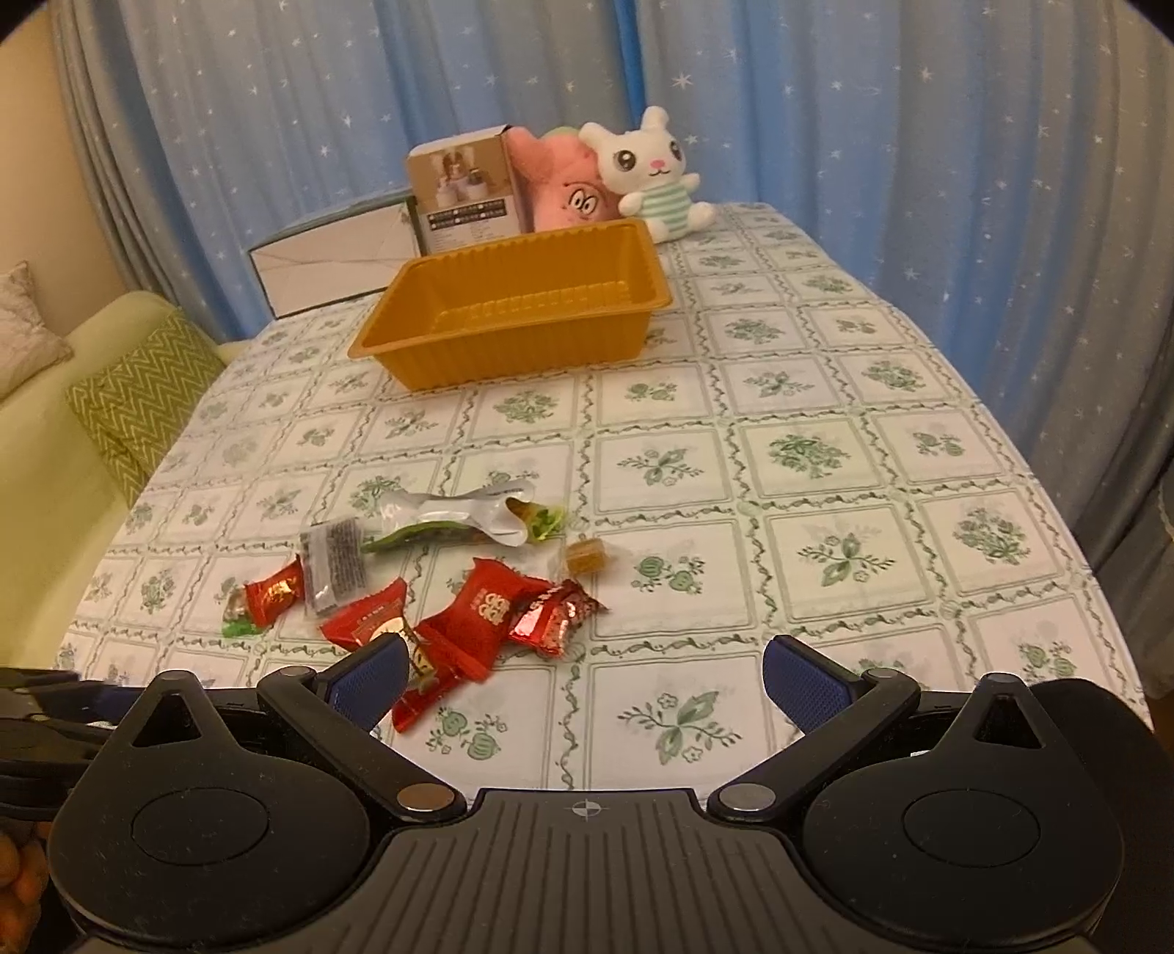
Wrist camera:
In the real world, how long is the red snack packet near (556,610)?
Around 4.1 centimeters, longest side.
Who is nearer to the camera, the orange tray or the red snack packet near (556,610)?
The closer one is the red snack packet.
